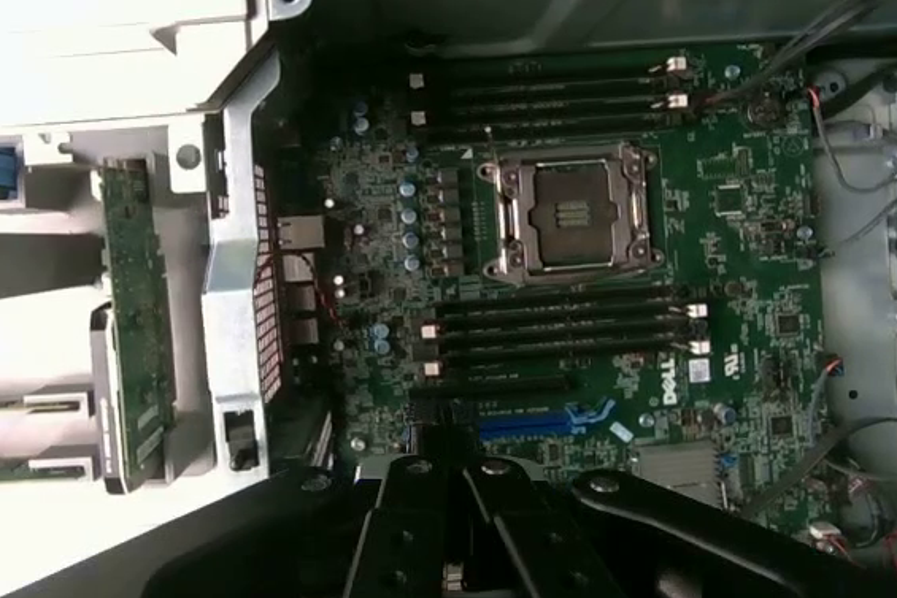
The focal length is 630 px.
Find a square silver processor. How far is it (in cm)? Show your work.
Location: (573, 224)
Edges: (499, 220), (647, 209)
Size in the image = sqrt((647 - 499)**2 + (220 - 209)**2) = 148 px
Physical size ~ 8.4 cm
Distance = focal length * physical size / size in the image = 630 * 8.4 / 148 = 35.8 cm
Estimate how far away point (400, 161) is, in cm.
35.4
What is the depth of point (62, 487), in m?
0.37
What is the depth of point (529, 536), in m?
0.08
